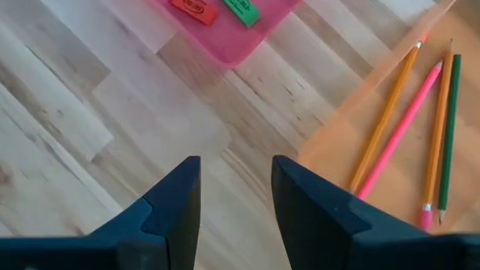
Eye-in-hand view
If the dark green pencil at x=453, y=97 were moved to the opposite side of the gripper, would it then be to the right of the gripper from the camera's view?
no

Which way should a virtual pan shift the view, left or right, so that the dark green pencil at x=453, y=97 drifts toward the edge?
left

